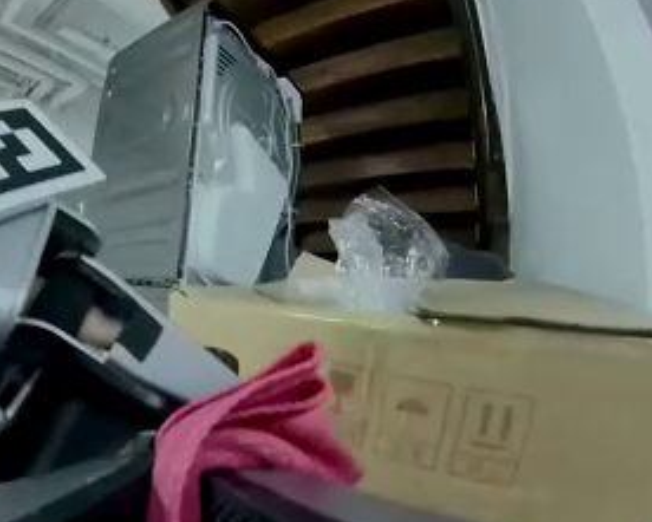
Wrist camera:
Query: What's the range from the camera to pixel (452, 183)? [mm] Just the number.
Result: 2086
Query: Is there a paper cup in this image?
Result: No
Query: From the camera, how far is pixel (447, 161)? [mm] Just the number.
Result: 1912
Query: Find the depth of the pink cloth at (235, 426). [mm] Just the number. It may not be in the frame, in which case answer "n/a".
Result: 99
